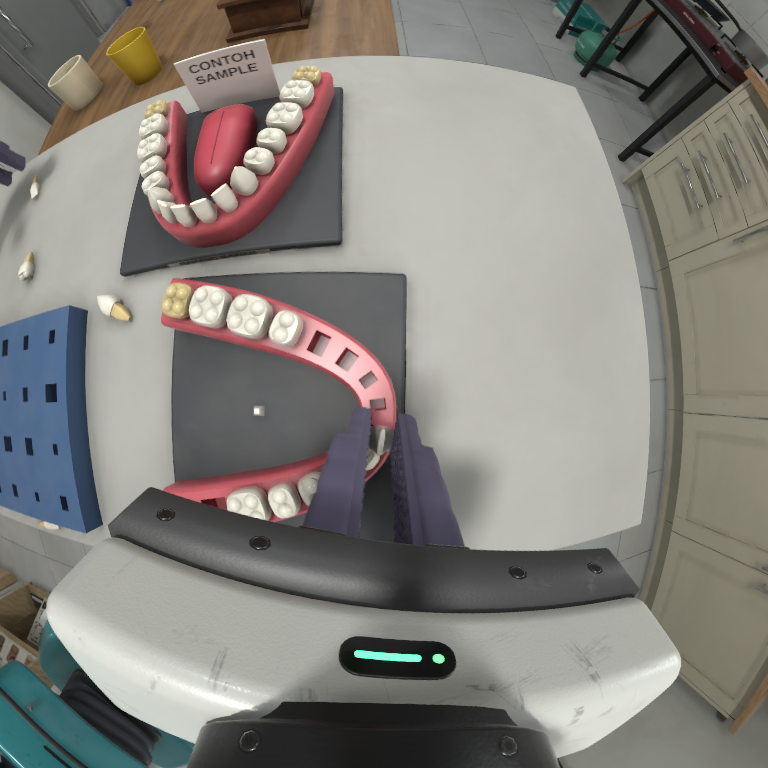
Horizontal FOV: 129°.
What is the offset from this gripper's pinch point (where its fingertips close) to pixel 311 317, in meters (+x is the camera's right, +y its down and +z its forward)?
(-0.052, -0.077, 0.040)

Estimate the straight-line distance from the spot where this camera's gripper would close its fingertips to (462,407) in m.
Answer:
0.115

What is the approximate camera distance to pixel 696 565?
79.1 cm

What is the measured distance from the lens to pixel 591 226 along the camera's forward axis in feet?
1.004

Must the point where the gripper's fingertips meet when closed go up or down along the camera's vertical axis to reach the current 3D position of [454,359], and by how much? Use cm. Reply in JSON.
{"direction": "up", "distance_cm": 4.9}

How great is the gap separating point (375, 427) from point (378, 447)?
1.5 cm

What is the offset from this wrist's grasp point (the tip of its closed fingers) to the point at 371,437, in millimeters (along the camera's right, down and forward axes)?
(-6, 4, -9)

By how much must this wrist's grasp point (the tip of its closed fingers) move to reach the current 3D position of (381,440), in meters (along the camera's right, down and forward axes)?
(0.000, 0.004, -0.019)

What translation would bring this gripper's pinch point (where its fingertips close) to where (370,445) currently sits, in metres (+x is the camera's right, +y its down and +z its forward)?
(-0.006, 0.009, -0.009)

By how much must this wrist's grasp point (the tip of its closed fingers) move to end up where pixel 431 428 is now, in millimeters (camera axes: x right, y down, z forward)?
(43, 12, 89)

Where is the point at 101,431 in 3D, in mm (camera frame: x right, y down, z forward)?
(-308, 52, 280)

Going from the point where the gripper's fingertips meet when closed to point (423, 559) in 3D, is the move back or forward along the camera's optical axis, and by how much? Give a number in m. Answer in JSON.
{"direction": "back", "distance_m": 0.137}

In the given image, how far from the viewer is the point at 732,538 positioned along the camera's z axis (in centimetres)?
64.5

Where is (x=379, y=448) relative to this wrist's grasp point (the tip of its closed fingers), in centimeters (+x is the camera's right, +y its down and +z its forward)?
(-0.1, 0.9, -1.9)

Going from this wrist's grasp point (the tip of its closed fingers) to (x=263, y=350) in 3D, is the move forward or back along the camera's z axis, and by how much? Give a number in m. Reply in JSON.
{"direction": "forward", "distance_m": 0.046}

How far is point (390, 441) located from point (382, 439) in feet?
0.041

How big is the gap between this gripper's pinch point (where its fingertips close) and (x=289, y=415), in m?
0.106

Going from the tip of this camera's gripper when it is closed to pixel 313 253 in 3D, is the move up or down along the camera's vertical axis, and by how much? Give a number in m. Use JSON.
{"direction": "up", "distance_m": 0.147}

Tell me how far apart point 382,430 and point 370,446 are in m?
0.017

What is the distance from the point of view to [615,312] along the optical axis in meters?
0.306
